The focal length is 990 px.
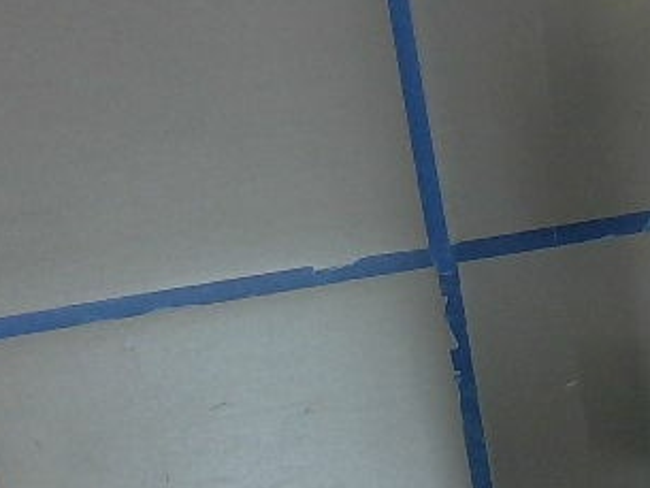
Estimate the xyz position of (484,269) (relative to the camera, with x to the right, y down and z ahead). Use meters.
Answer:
(0.078, 0.012, 0.477)

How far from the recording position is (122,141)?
0.49 metres

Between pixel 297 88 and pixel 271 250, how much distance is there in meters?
0.08

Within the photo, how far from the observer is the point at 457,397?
18.94 inches

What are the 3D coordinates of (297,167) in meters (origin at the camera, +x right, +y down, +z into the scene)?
(-0.013, -0.036, 0.482)

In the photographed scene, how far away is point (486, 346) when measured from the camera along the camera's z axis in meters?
0.48

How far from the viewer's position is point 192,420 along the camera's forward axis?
49.3cm

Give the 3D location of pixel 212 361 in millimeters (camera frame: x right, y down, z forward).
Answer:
(-54, 57, 491)

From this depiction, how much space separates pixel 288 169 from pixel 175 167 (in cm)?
5.3

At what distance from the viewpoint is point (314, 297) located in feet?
1.59

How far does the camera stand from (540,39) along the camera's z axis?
0.47 meters

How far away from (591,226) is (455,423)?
0.12 meters

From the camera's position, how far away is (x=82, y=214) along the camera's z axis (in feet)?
1.62

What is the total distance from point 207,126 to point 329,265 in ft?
0.28

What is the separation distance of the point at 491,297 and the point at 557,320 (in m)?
0.04

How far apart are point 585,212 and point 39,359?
273mm

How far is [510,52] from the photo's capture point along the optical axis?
0.47 m

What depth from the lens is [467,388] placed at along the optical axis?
0.48m
